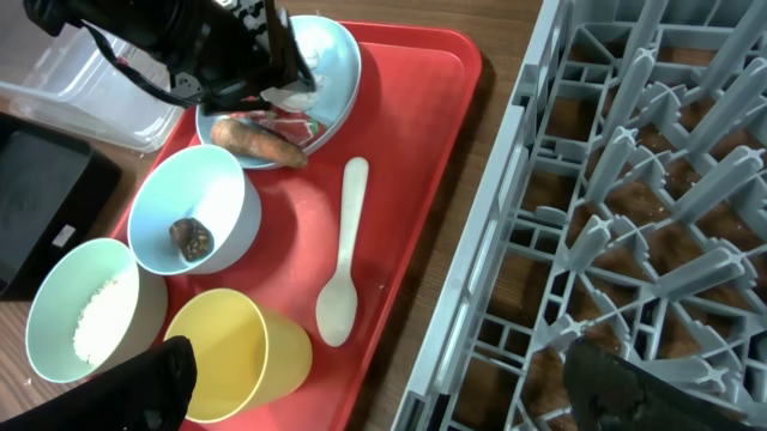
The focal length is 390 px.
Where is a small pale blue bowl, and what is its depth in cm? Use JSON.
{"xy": [198, 186], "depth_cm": 36.7}
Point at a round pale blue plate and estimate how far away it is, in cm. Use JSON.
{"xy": [339, 66], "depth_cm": 39.1}
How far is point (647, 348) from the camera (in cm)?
22.8
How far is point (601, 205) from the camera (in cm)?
26.3
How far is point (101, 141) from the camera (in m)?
0.469
